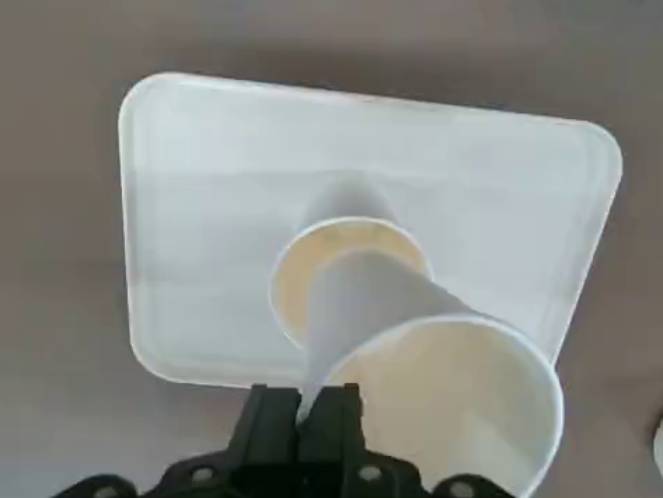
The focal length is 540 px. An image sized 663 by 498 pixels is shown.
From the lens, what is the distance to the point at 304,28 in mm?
305

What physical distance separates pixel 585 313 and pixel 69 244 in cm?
36.1

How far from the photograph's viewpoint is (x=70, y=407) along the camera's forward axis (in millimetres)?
424

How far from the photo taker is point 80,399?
42.0 cm

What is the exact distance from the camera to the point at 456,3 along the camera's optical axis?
0.298m

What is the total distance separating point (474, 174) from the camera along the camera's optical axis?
0.337 metres

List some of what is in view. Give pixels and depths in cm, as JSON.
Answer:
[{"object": "mat", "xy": [210, 169], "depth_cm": 33.7}]

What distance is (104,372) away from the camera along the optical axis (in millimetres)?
409

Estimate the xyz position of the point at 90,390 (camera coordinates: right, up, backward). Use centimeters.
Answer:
(-18.5, -10.8, -41.7)

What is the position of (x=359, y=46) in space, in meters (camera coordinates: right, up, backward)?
(0.016, 0.116, -0.308)

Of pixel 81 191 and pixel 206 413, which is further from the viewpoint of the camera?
pixel 206 413

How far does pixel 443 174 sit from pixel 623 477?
322 millimetres

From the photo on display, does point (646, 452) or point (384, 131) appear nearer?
point (384, 131)

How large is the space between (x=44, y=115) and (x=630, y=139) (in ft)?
1.177

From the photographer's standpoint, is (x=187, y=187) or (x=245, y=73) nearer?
(x=245, y=73)

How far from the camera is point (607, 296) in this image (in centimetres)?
37.9

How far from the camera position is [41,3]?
300 millimetres

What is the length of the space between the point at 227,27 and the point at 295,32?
0.125 feet
